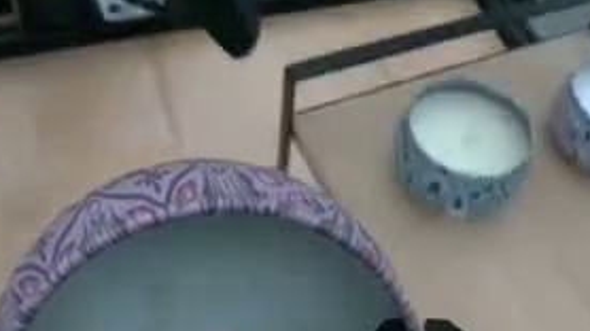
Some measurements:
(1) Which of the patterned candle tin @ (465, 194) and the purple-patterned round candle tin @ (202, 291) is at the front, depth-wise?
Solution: the purple-patterned round candle tin
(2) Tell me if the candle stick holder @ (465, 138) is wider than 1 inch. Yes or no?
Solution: yes
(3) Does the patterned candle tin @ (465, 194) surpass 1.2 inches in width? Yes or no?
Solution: yes
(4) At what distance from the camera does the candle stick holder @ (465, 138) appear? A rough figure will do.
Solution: 12 inches
